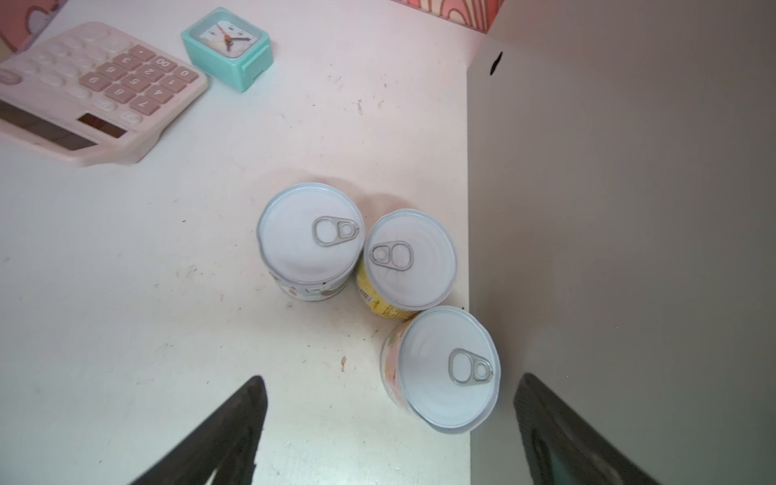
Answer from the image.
1. fingers -> the mint clock at (227, 46): lateral, vertical, depth?
(A) left by 162 mm; up by 127 mm; forward by 268 mm
(B) left by 162 mm; down by 127 mm; forward by 268 mm
(C) right by 162 mm; down by 127 mm; forward by 268 mm
(D) right by 162 mm; up by 127 mm; forward by 268 mm
(A)
2. Determine the axial distance between the fingertips and the calculator at (93, 91).
(A) 99 mm
(B) 50 mm
(C) 199 mm
(D) 25 mm
(C)
3. Looking at the gripper, is the white can at (311, 236) off to its left or its right?
(A) left
(B) right
(A)
4. Looking at the wrist feed, should the fingers be moved up or down to point at the calculator at (93, 91)?
(A) up
(B) down
(A)
5. Is the target, the calculator at (93, 91), left or right of where the fingers are?
(A) left
(B) right
(A)
